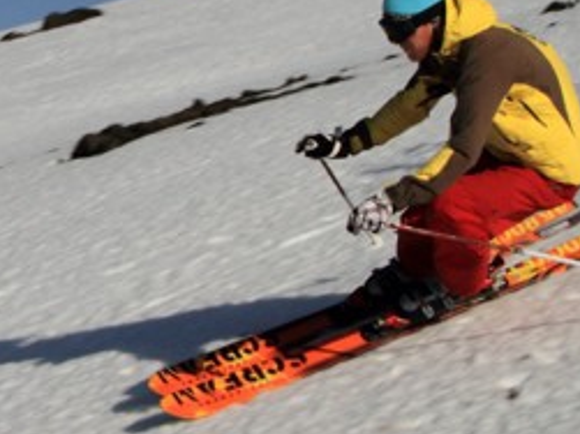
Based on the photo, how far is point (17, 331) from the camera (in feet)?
32.5

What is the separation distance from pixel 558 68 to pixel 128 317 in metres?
3.33

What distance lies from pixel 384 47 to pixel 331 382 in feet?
39.9

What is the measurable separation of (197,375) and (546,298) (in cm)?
167

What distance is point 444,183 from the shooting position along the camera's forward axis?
673cm

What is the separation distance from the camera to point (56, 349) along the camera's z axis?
9.22m

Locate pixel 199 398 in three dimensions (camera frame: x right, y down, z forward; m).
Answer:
(-0.42, 0.84, 7.40)

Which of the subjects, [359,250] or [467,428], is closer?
[467,428]

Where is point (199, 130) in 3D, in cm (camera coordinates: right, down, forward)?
(-87, -84, 1560)

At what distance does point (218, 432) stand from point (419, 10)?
2.07 m

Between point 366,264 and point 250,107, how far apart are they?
24.1 feet

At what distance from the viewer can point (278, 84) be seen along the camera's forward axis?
18.2 meters

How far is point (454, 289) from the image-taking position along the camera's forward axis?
731 cm

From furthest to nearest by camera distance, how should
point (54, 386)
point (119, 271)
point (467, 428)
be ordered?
1. point (119, 271)
2. point (54, 386)
3. point (467, 428)

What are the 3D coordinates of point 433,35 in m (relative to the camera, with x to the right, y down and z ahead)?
(0.63, -0.80, 7.19)

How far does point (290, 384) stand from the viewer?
24.7 ft

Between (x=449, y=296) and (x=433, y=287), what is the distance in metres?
0.08

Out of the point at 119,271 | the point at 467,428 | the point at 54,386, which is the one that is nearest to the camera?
the point at 467,428

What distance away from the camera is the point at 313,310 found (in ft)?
28.5

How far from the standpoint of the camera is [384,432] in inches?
261

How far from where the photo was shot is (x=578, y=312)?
728cm

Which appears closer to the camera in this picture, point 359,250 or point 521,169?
point 521,169

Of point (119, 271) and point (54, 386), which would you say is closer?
point (54, 386)
